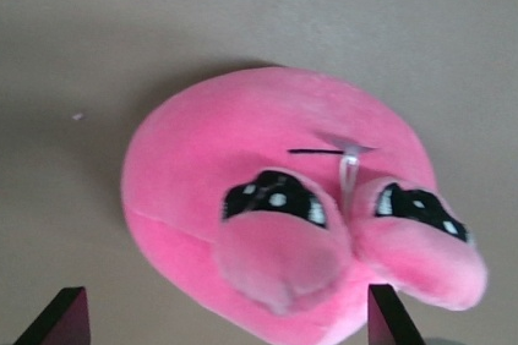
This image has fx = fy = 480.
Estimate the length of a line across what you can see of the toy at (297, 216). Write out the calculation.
Physical span: about 15.2 cm
Edges: (255, 69), (335, 343)
Apparent span = sqrt((335 - 255)^2 + (343 - 69)^2) = 285 px
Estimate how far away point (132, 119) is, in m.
0.322
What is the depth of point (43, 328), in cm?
12.3
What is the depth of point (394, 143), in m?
0.259
